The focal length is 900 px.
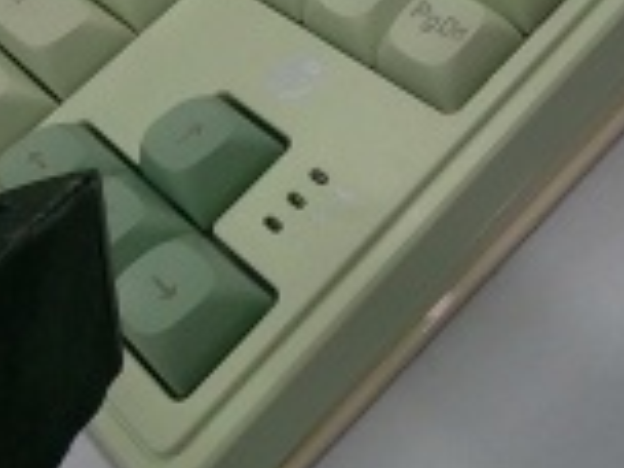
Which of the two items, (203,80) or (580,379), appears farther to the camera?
(203,80)

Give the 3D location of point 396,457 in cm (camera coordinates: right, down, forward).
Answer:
(1.3, 3.3, 13.8)

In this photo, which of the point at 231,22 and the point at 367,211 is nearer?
the point at 367,211

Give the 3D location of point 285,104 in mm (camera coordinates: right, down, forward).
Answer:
(-4, -21, 149)

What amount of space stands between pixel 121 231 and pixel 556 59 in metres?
0.071

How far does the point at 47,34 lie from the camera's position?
6.72 inches

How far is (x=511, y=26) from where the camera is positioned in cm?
13.6

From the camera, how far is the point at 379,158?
13.7 centimetres

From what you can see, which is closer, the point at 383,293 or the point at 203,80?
the point at 383,293

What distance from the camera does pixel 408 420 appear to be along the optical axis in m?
0.141

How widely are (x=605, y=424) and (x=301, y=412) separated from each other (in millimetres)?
44

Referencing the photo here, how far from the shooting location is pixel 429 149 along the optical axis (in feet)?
0.440

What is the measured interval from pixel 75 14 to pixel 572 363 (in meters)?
0.109

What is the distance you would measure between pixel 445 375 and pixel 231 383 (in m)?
0.035

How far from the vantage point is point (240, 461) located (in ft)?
0.427

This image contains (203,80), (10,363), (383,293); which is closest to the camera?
(10,363)

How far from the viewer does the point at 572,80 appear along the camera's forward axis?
136mm

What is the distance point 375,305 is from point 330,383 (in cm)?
1.3

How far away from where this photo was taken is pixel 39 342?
8.4 cm

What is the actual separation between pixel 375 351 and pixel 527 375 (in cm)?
2.4

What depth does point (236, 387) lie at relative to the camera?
0.129 meters

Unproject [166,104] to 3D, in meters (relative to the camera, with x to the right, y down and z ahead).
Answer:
(-0.024, -0.023, 0.158)

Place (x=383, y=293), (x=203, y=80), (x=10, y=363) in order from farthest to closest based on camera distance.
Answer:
(x=203, y=80) → (x=383, y=293) → (x=10, y=363)
